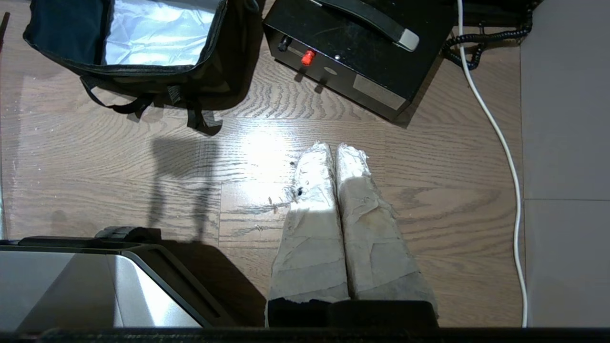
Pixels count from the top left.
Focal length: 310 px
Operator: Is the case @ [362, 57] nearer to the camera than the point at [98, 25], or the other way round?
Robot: the case @ [362, 57]
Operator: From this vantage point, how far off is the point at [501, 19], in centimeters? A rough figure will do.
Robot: about 61 centimeters
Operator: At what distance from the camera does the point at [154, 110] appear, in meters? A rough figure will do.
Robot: about 0.65 meters
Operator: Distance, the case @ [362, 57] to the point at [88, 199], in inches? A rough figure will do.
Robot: about 24 inches
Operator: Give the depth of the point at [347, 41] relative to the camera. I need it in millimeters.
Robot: about 495 millimeters
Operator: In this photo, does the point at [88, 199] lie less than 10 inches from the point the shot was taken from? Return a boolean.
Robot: false
